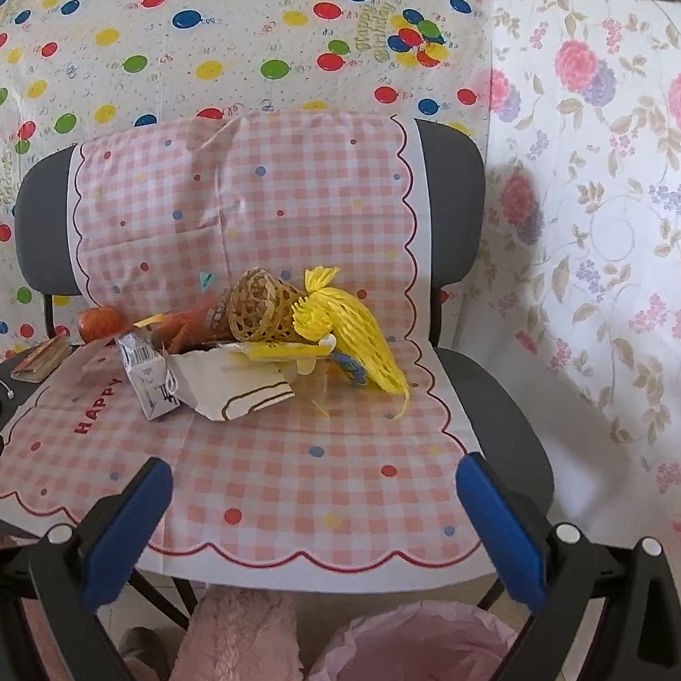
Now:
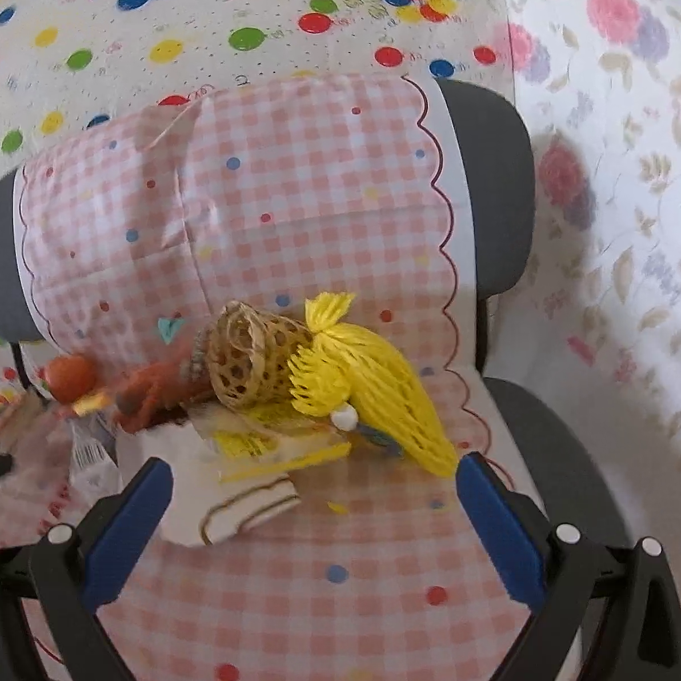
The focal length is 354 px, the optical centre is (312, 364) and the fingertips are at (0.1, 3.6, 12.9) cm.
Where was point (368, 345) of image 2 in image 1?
[347, 299]
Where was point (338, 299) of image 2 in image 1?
[328, 270]
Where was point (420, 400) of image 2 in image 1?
[382, 345]
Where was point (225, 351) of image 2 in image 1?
[241, 306]
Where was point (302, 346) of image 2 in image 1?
[301, 297]
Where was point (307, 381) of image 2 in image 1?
[303, 317]
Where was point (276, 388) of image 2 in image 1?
[279, 329]
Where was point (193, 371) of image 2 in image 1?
[214, 319]
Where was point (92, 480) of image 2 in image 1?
[145, 371]
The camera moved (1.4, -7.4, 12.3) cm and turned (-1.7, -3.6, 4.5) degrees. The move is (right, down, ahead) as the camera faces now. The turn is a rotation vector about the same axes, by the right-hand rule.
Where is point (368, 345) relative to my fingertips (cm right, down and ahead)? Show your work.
In image 1: (347, 299)
Lens distortion: small
With the camera's turn undone = (347, 299) rotated by (1.7, 3.6, -4.5) degrees = (364, 284)
Shift in y = 284 - 345 = -61 px
Pixels from centre = 284 - 364 = -80 px
Depth = (focal length × move down - pixels from centre × move ahead) / shift = (354 × (-7.4) - (-80) × 12.3) / (-61) = (-2619.6 - (-984)) / (-61) = -1635.6 / (-61) = 26.8 cm
Right of the camera = (x - centre x) × depth / focal length = (368 - 312) × 26.8 / 354 = 4.2 cm
Down from the camera = (y - centre y) × depth / focal length = (345 - 364) × 26.8 / 354 = -1.4 cm
Offset = (right, down, depth) - fingertips = (4.2, -1.4, 26.8) - (0.1, 3.6, 12.9) = (4.1, -5.0, 13.9) cm
Is that point where the fingertips would close? no
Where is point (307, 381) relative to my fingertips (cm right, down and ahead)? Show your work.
In image 1: (303, 317)
Lens distortion: small
With the camera's turn undone = (303, 317) rotated by (1.7, 3.6, -4.5) degrees = (321, 306)
Shift in y = 306 - 381 = -75 px
Pixels from centre = 306 - 364 = -58 px
Depth = (focal length × move down - pixels from centre × move ahead) / shift = (354 × (-7.4) - (-58) × 12.3) / (-75) = (-2619.6 - (-713.4)) / (-75) = -1906.2 / (-75) = 25.4 cm
Right of the camera = (x - centre x) × depth / focal length = (307 - 312) × 25.4 / 354 = -0.4 cm
Down from the camera = (y - centre y) × depth / focal length = (381 - 364) × 25.4 / 354 = 1.2 cm
Offset = (right, down, depth) - fingertips = (-0.4, 1.2, 25.4) - (0.1, 3.6, 12.9) = (-0.5, -2.4, 12.5) cm
Is that point where the fingertips would close? no
